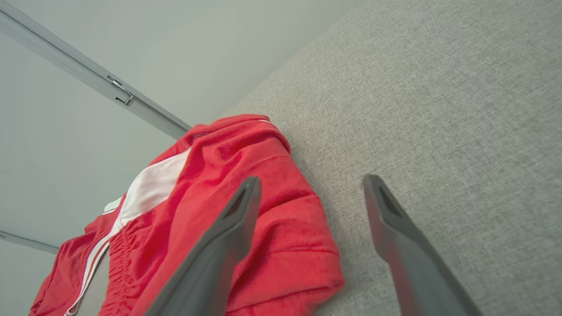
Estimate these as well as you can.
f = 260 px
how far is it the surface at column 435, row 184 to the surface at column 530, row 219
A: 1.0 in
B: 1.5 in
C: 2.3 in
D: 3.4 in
B
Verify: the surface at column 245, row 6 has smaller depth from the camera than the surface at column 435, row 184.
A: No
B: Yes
A
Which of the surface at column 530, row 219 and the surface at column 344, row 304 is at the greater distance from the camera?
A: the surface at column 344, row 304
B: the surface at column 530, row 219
A
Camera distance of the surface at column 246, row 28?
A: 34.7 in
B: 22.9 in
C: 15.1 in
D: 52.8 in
B
